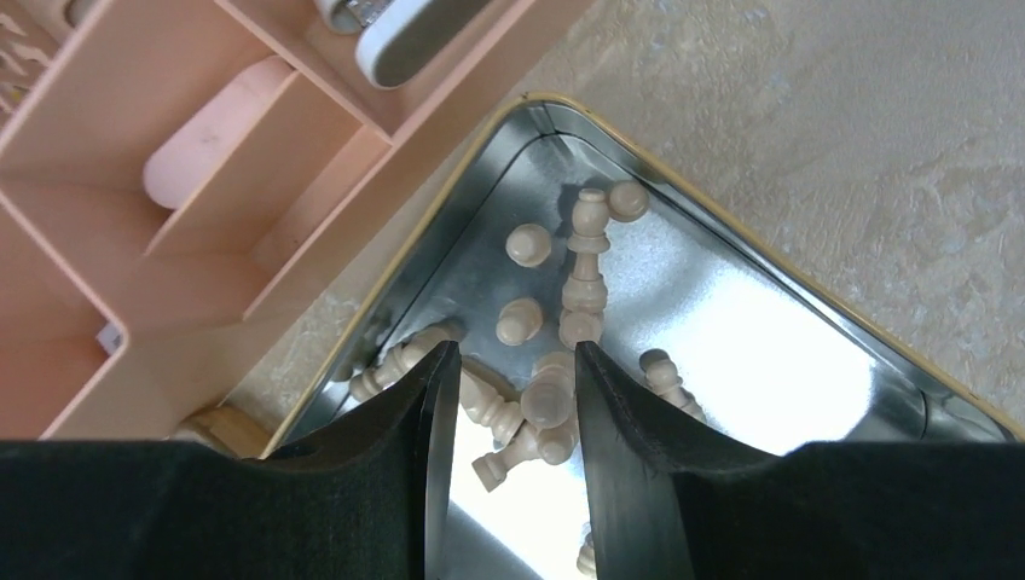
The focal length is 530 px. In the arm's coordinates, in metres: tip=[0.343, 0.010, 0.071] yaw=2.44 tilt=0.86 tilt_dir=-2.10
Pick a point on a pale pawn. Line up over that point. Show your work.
Pale pawn: at (521, 319)
Going straight down, the gripper lands at: (545, 330)
Error right in the image ≈ -0.007 m
Error up in the image ≈ 0.006 m
Image right, in the arm's axes = (cos(yaw), sin(yaw)) = (cos(2.44), sin(2.44)) = (-0.764, 0.645)
Image up, in the arm's axes = (-sin(yaw), cos(yaw)) = (-0.645, -0.764)
Move = error right · image right + error up · image up = -0.007 · (-0.764, 0.645) + 0.006 · (-0.645, -0.764) = (0.001, -0.009) m
Goal = tip + move = (0.343, 0.010) + (0.001, -0.009) = (0.344, 0.001) m
Distance to move = √(0.001² + (-0.009)²) = 0.009 m
Lined up to begin with (within 0.02 m)? 0.009 < 0.02, so yes
